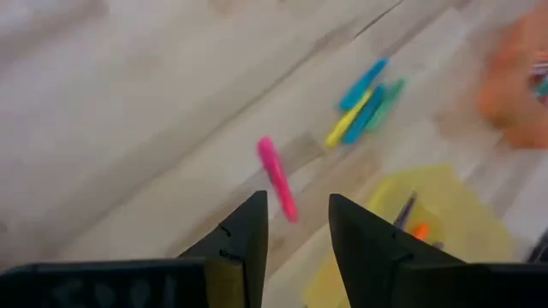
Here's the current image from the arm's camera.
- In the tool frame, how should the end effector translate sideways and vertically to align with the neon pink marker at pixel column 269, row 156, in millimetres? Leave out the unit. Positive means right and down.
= -18, 38
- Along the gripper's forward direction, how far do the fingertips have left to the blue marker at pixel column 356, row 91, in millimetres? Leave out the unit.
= 214
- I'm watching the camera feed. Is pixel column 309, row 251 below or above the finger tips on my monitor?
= below
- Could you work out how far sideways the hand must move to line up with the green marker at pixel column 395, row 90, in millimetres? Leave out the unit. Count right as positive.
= 127
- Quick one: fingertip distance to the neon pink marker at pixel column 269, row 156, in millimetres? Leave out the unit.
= 164
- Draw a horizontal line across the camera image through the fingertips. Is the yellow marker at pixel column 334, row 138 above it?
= yes
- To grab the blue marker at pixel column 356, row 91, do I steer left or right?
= right
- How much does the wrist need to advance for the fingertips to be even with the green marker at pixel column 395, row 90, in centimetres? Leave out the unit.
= 23
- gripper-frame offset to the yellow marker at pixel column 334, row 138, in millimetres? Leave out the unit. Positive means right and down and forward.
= 50, 26, 185
